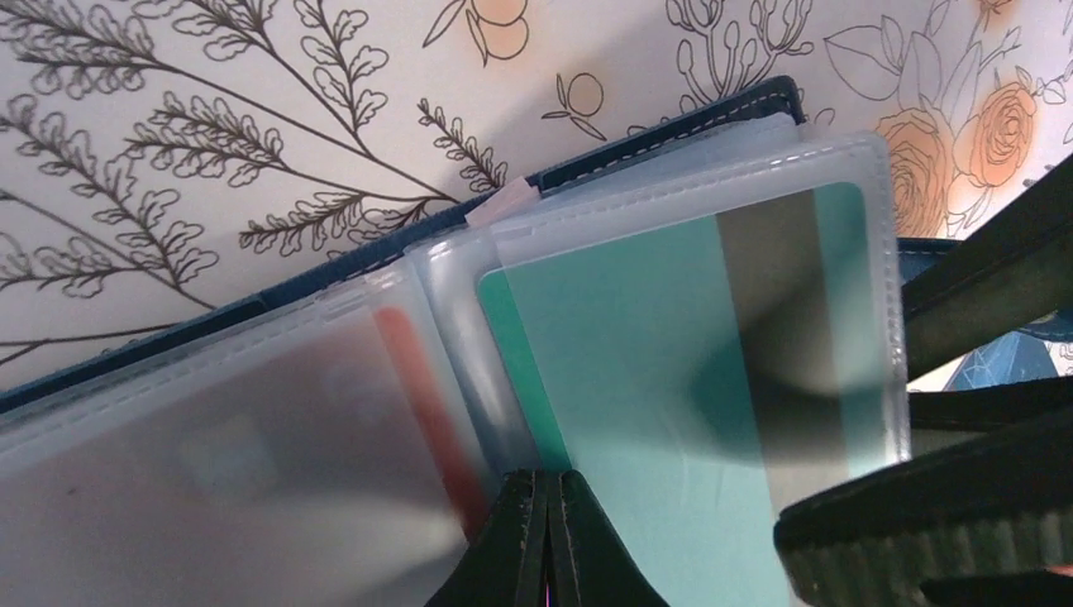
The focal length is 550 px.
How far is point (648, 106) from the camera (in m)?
0.096
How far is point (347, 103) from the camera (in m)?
0.076
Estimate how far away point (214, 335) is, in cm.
7.3
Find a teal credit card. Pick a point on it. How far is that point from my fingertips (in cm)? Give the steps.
Where the fingertips would meet: at (549, 499), depth ~ 9.5 cm
Teal credit card: at (691, 340), depth ~ 8.2 cm
Ahead = object depth - fingertip depth = 8.2 - 9.5 = -1.3 cm
Right of the fingertips ~ 2.1 cm
Down from the fingertips ~ -2.9 cm
Total distance = sqrt(ahead**2 + right**2 + down**2) = sqrt((-1.3)**2 + 2.1**2 + (-2.9)**2) = 3.8 cm
